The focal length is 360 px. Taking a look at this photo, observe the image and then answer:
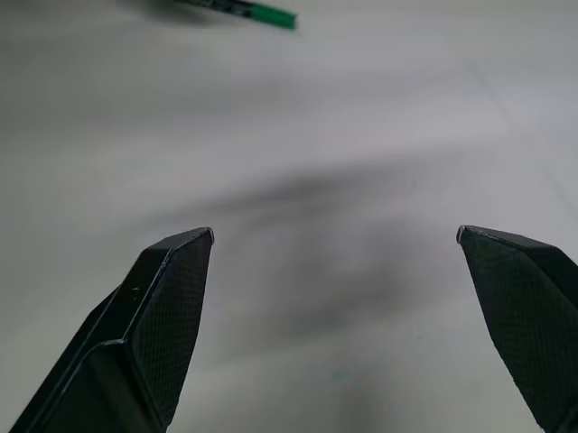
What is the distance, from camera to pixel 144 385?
0.061m

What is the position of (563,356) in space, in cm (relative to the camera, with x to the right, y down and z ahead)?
(5.0, 2.5, 6.3)

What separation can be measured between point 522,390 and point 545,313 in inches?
0.79

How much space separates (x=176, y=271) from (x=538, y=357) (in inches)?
2.91

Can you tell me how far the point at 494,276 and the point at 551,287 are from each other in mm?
20

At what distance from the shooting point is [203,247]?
0.096 metres

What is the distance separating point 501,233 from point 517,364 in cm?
3.0

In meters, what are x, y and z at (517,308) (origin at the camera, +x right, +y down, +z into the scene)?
(0.050, 0.020, 0.075)

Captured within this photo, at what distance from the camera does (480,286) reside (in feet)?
0.303

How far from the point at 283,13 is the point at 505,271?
24.5 centimetres

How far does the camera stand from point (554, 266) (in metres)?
0.067

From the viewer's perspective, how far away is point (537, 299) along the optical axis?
0.224 ft

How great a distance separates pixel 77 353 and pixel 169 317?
0.018m

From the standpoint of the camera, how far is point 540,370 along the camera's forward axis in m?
0.068

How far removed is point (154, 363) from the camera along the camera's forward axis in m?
0.064

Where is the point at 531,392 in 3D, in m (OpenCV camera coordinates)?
(0.050, 0.036, 0.071)

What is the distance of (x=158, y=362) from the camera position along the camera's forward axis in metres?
0.065

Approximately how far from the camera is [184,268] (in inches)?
3.14
